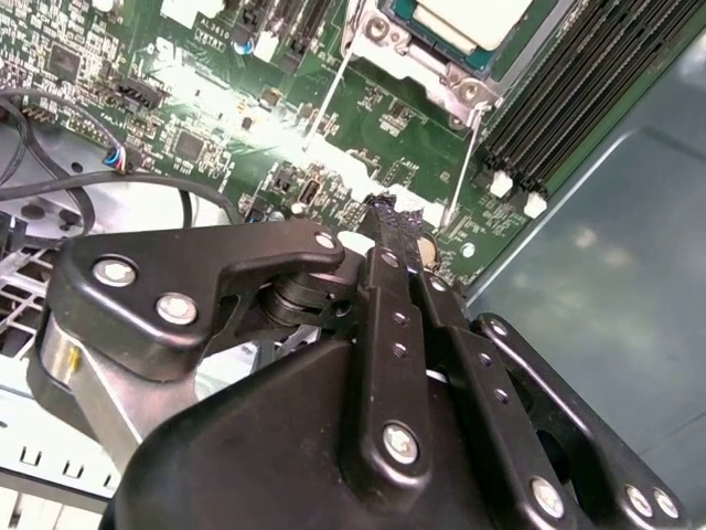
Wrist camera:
Q1. Between pixel (611, 507) and the cpu cover near (432, 65), how far is it, in cm?
A1. 16.0 cm

Q2. Determine whether pixel (611, 507) or the cpu cover near (432, 65) is closer to the camera.
A2. pixel (611, 507)

Q3. distance camera pixel (105, 117)
[cm]
A3. 19.6 cm

Q4. What is the true 3D distance from pixel (388, 127) to pixel (470, 384), in cm?
A4. 14.1 cm

Q5. Estimate the distance between the camera and pixel (576, 180). [cm]
A5. 20.6 cm

Q6. Give the depth of pixel (580, 145) relative to the camera. [cm]
A6. 19.9 cm

